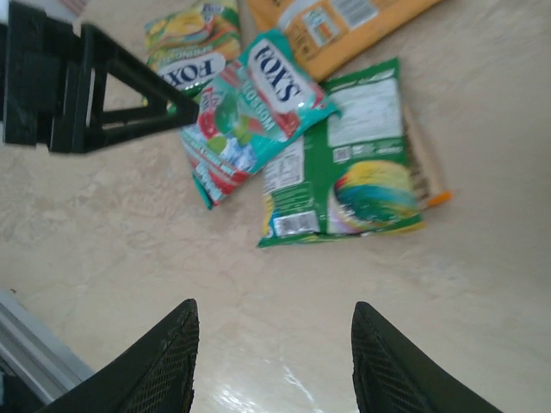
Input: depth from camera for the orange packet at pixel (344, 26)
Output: ~32.2 cm
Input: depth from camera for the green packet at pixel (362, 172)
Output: ~25.7 cm
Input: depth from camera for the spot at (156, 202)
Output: ~37.1 cm
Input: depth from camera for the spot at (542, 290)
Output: ~22.7 cm
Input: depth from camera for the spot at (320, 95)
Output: ~28.5 cm
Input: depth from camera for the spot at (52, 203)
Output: ~43.4 cm
